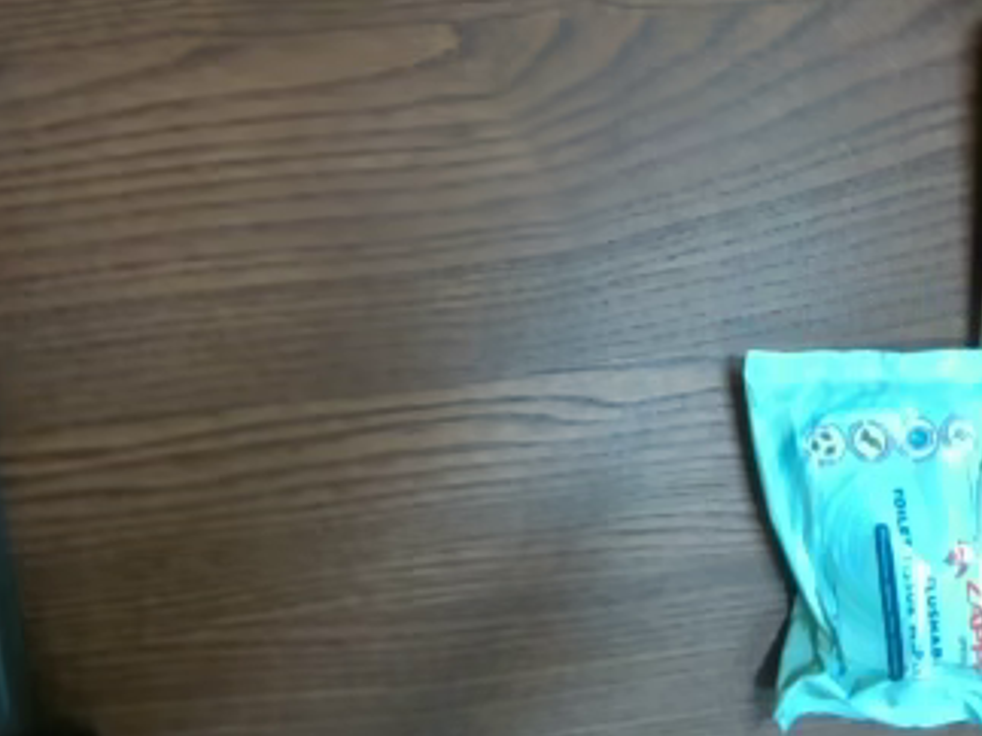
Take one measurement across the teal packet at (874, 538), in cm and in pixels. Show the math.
Real size ≈ 12.0 cm
Endpoints: (868, 353), (881, 721)
Apparent size = √((881 − 868)² + (721 − 353)²) = 368 px
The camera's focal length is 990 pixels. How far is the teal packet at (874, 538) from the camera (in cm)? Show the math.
Distance from the camera = focal length × real size ÷ apparent size = 990 × 12.0 ÷ 368 = 32.3 cm
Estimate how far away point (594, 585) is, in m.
0.335
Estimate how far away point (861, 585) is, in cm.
32.0
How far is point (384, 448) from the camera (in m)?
0.328
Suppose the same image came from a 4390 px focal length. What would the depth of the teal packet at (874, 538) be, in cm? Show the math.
Distance from the camera = focal length × real size ÷ apparent size = 4390 × 12.0 ÷ 368 = 143.2 cm
